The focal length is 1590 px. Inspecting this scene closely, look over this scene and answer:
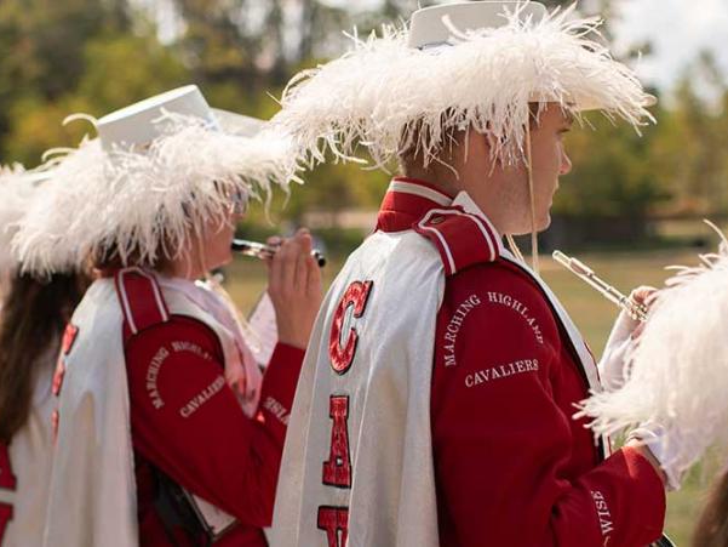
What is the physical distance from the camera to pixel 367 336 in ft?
9.71

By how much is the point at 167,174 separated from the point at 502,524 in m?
1.77

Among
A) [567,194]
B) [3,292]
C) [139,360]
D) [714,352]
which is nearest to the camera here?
[714,352]

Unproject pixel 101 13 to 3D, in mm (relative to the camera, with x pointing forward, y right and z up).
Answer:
(76151, -12624, 12448)

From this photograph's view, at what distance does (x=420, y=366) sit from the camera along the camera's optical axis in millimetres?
2839

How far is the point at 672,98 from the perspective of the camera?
231 feet

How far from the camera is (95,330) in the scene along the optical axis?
410 centimetres

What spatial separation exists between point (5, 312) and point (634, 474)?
2.50 m

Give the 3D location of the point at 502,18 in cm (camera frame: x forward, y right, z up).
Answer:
(310, 27, 50)

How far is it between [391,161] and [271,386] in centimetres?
84

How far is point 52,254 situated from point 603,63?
77.6 inches

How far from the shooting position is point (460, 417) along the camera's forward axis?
9.20 ft

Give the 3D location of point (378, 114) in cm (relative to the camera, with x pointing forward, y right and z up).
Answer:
(306, 3, 31)

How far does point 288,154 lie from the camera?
3.88 m

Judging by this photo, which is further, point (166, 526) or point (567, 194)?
point (567, 194)

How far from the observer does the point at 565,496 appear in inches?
109

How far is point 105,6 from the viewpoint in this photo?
77.3 metres

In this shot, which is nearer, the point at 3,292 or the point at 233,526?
the point at 233,526

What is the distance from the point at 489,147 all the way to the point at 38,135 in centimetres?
5316

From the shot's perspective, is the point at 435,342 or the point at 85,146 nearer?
the point at 435,342

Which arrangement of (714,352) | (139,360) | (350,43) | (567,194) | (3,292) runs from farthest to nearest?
(567,194), (3,292), (139,360), (350,43), (714,352)

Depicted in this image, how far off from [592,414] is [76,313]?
1.92 meters

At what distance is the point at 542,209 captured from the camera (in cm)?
308
